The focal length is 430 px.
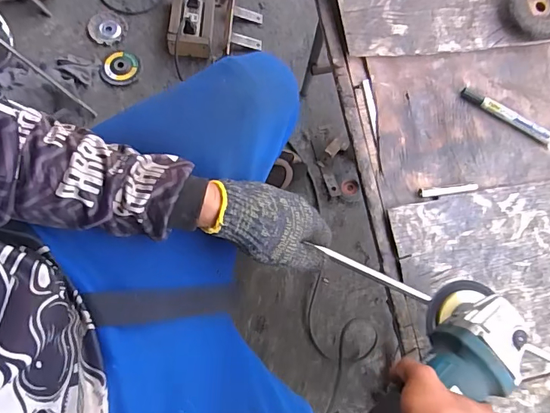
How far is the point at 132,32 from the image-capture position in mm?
994

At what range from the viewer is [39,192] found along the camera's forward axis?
1.183 ft

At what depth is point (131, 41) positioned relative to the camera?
97.6cm

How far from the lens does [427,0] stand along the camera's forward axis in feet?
1.923

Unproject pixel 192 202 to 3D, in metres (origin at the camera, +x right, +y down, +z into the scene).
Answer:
(-0.074, -0.004, 0.390)

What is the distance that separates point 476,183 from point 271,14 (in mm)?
691

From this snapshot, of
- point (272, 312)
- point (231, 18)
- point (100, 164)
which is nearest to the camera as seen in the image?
point (100, 164)

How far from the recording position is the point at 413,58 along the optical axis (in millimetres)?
585

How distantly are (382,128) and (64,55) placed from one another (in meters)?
0.743

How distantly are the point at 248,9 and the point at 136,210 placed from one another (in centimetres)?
79.0

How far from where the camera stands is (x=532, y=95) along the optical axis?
593mm

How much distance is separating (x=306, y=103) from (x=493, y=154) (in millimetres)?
491

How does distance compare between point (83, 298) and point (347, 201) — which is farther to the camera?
point (347, 201)

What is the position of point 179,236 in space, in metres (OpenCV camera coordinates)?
(-0.099, 0.031, 0.447)

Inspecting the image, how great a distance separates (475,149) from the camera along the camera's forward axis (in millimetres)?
577

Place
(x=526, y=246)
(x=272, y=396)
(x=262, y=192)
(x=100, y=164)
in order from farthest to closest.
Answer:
(x=526, y=246)
(x=272, y=396)
(x=262, y=192)
(x=100, y=164)

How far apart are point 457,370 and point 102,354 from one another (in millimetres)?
317

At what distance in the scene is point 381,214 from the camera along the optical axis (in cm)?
54.8

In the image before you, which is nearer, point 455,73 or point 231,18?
point 455,73

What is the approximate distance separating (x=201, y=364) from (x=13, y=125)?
0.282 metres

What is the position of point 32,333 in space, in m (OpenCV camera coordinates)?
(-0.165, 0.086, 0.297)

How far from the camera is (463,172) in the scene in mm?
572

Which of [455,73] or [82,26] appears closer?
[455,73]
